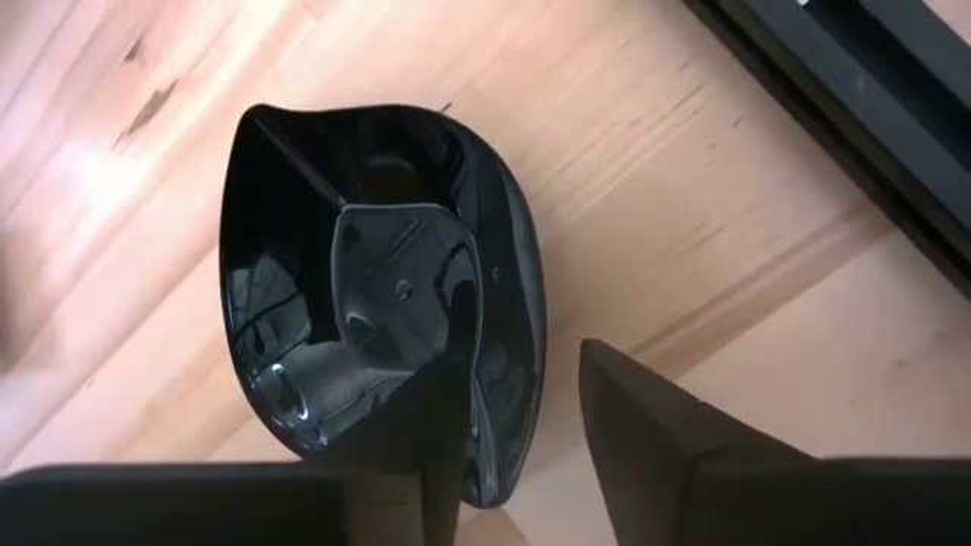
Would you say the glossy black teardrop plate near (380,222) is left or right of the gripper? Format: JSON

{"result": "left"}

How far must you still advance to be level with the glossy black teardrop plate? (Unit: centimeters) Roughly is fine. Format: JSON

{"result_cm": 3}

